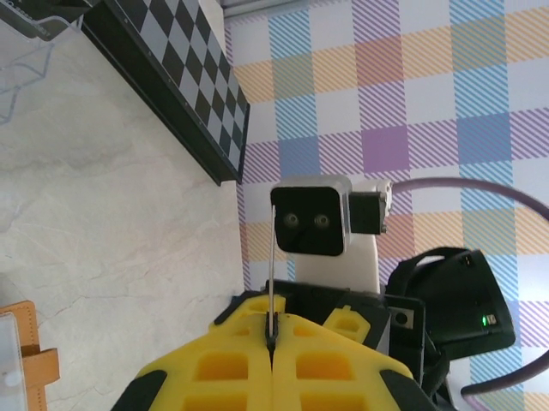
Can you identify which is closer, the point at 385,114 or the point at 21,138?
the point at 21,138

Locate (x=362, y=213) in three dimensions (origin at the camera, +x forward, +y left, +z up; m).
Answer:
(0.176, -0.048, -0.004)

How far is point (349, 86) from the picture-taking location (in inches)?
27.01

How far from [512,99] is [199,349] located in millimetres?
742

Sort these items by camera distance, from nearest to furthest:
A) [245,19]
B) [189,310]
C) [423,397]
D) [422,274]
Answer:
[423,397], [422,274], [189,310], [245,19]

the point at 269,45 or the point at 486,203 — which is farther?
the point at 269,45

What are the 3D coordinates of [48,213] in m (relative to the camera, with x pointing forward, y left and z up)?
(0.276, 0.183, -0.006)

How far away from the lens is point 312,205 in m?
0.178

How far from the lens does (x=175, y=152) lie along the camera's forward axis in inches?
18.50

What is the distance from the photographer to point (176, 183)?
467 millimetres

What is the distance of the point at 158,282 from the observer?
1.358ft

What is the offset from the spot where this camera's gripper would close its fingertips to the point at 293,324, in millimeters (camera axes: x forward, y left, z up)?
(-11, -5, 6)

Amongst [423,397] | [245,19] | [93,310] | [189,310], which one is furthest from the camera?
[245,19]

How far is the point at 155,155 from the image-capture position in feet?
1.392

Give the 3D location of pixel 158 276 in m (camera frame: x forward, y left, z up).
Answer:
(0.414, 0.137, -0.087)

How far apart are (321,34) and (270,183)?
328mm

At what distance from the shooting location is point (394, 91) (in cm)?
66.3

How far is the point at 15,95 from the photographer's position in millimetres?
255

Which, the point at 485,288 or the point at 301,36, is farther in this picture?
the point at 301,36

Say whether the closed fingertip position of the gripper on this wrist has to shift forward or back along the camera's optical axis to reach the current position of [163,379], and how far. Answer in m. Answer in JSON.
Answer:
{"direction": "back", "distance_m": 0.034}

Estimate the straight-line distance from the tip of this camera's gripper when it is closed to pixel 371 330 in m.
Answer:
0.068

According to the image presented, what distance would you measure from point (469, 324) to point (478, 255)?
4.7cm

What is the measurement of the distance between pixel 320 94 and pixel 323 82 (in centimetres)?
2.5

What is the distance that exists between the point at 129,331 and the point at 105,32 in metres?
0.307

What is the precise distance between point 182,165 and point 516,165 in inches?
23.36

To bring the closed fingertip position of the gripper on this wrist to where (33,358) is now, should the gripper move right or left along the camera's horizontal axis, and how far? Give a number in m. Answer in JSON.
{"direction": "left", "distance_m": 0.157}

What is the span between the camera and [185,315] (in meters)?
0.469
